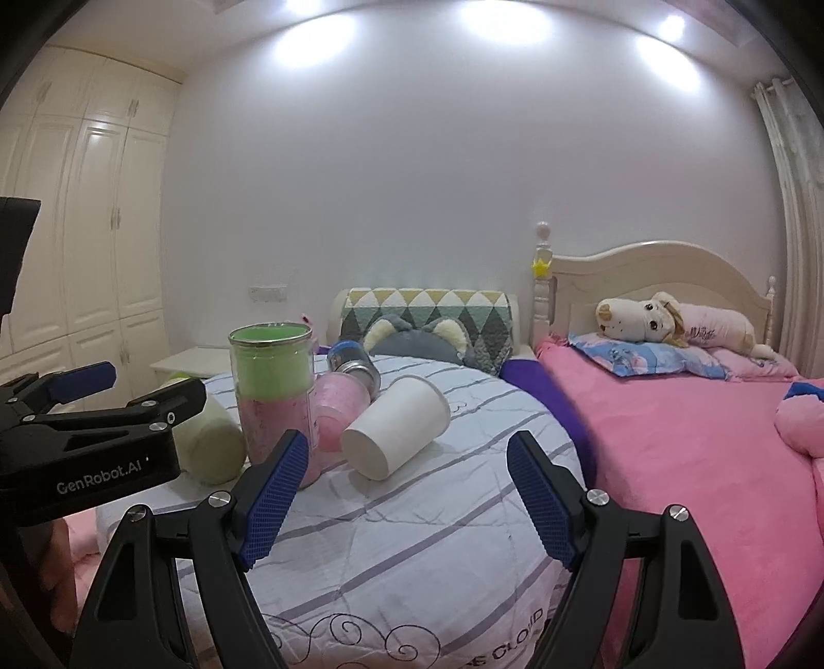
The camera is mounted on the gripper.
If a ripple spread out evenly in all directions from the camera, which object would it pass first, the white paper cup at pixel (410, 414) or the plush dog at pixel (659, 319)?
The white paper cup
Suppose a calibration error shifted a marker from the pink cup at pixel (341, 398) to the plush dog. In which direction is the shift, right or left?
Right
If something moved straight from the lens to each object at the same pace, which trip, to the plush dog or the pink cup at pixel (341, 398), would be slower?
The plush dog
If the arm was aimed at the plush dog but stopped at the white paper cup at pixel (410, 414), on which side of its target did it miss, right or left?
Left
